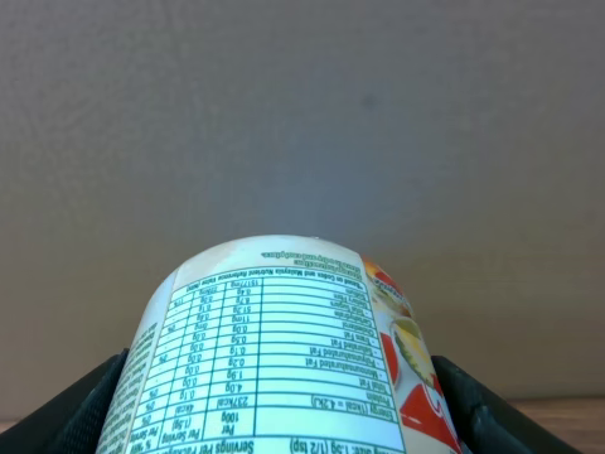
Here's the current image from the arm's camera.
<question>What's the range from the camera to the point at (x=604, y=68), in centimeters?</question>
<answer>16.8 cm</answer>
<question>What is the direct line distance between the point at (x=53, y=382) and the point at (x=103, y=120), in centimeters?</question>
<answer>20.9 cm</answer>
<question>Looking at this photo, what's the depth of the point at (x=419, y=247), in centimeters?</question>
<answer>21.7 cm</answer>
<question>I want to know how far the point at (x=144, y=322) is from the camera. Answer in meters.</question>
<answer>0.085 m</answer>
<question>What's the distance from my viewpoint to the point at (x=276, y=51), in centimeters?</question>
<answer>17.0 cm</answer>
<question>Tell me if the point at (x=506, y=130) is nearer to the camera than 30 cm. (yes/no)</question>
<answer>yes</answer>
